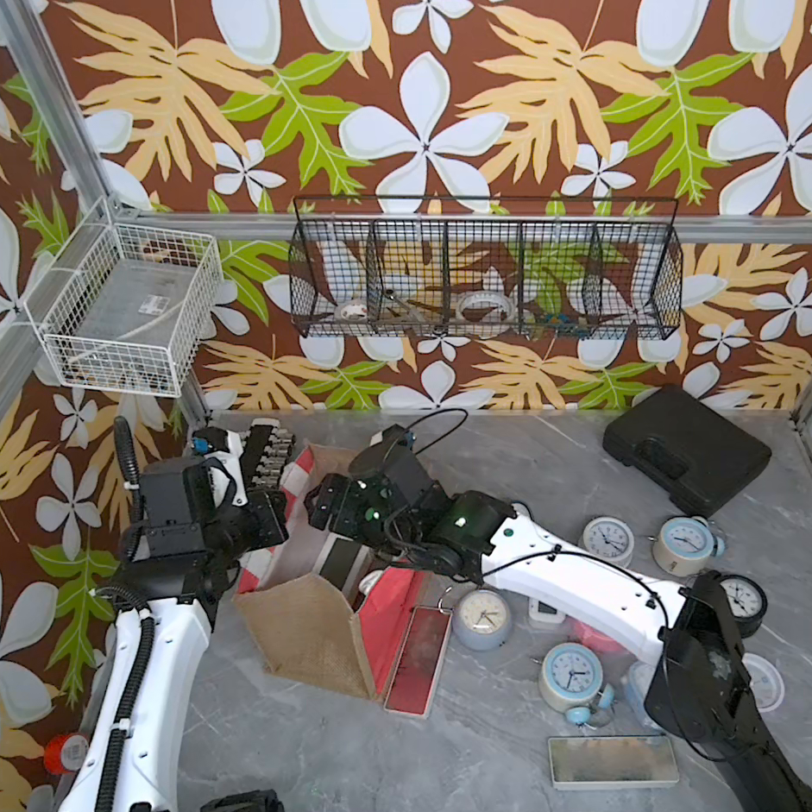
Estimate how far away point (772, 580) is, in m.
1.008
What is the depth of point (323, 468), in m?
0.872
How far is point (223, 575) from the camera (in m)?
0.600
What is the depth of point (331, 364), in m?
1.174
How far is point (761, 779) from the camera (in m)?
0.596
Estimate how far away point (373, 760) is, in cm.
83.3
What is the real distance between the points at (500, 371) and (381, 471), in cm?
62.8
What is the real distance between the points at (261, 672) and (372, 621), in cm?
28.1
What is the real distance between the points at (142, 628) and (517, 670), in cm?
54.4
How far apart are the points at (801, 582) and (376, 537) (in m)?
0.707
